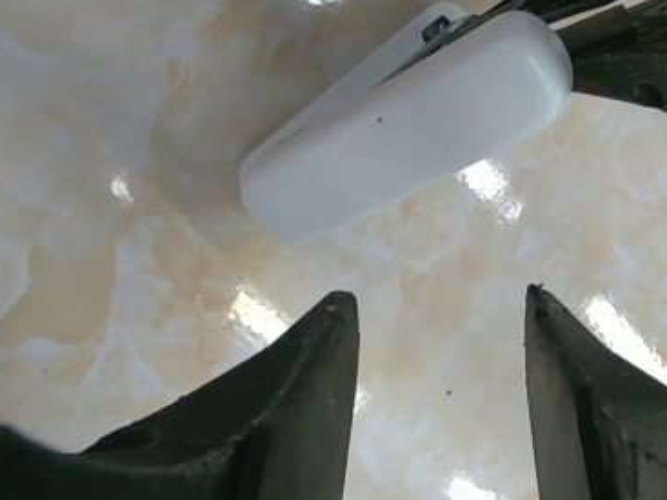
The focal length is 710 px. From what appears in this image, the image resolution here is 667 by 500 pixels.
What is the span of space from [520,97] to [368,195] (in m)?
0.053

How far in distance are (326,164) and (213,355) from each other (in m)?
0.089

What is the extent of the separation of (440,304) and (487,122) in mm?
119

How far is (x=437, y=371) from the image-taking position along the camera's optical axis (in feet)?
0.922

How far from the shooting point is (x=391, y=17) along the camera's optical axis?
257 mm

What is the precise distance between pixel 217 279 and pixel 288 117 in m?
0.060

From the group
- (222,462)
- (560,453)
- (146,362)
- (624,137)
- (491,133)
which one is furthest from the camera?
(624,137)

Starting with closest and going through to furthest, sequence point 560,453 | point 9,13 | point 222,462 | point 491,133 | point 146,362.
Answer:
1. point 222,462
2. point 560,453
3. point 491,133
4. point 9,13
5. point 146,362

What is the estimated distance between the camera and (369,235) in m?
0.265

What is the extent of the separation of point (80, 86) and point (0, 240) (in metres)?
0.052

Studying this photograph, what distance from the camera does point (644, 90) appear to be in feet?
0.554

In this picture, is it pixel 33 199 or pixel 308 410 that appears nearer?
pixel 308 410

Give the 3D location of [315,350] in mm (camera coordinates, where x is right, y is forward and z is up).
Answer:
(-2, 112, -15)

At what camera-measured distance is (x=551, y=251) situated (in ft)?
0.960

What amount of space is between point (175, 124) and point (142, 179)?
0.80 inches

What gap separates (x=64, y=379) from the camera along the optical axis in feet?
0.777

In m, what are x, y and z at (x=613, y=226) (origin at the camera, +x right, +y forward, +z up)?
(0.124, 0.302, 0.010)

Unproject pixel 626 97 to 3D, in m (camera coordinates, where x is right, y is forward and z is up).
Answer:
(0.077, 0.176, 0.040)

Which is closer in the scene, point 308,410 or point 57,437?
point 308,410

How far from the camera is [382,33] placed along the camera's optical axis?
257 mm

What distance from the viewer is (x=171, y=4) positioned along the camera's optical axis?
0.765ft

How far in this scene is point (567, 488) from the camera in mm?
99

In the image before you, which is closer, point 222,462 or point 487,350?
point 222,462
